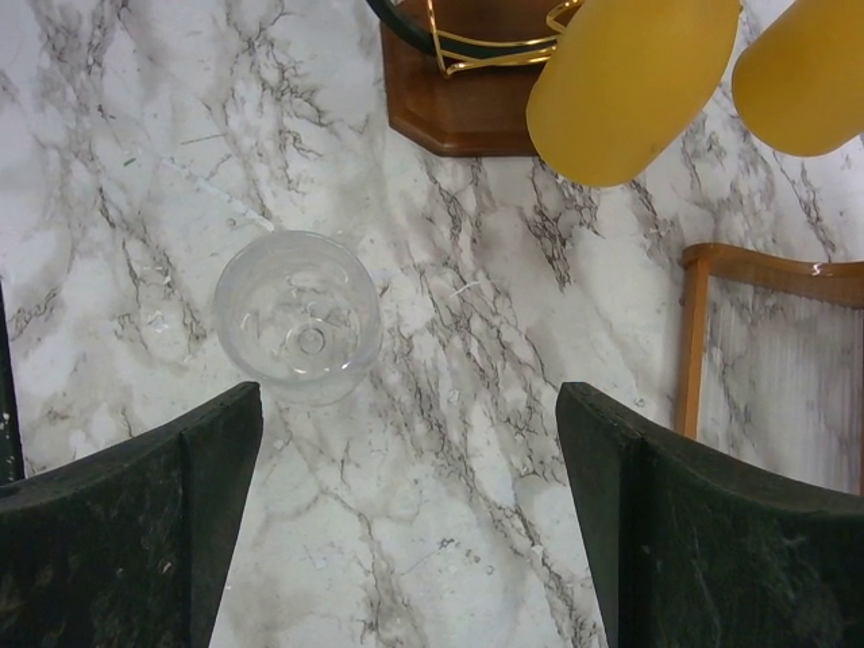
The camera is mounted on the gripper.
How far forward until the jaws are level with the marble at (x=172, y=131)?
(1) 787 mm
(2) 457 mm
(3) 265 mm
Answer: (3) 265 mm
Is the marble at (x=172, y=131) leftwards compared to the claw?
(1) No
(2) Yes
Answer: (2) Yes
